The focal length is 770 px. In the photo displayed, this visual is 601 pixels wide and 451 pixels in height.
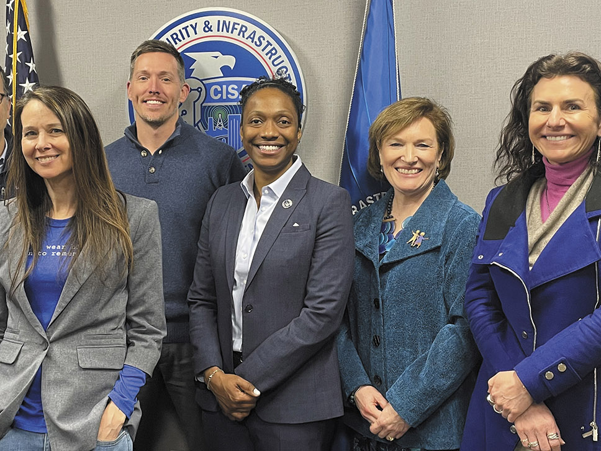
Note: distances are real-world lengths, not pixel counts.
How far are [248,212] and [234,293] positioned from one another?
0.29 meters

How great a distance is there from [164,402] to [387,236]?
43.0 inches

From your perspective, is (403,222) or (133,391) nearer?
(133,391)

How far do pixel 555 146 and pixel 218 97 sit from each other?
197 cm

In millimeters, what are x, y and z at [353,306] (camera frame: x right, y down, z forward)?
(180, 277, 2661)

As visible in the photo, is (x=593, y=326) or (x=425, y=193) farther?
(x=425, y=193)

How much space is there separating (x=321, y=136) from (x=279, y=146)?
1.13 m

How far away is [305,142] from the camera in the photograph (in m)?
3.79

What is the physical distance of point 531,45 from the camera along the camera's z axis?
3.62 meters

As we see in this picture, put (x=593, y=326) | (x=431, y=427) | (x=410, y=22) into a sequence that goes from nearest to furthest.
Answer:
(x=593, y=326) → (x=431, y=427) → (x=410, y=22)

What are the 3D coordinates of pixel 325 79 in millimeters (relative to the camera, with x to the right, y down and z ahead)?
(117, -708, 3780)

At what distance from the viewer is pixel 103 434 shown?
81.4 inches

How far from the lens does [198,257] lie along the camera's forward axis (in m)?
2.74

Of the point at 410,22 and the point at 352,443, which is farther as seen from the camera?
the point at 410,22

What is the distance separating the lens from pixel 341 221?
257 cm

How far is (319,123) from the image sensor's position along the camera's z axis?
379cm

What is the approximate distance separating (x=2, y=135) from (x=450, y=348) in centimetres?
186

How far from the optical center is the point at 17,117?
2171mm

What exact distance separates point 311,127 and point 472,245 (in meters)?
1.48

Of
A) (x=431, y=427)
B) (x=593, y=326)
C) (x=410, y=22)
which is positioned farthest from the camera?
(x=410, y=22)

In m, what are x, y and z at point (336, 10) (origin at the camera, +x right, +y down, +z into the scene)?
(0.17, -1.04, 3.77)

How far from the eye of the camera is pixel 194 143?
3.10m

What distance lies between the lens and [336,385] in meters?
2.52
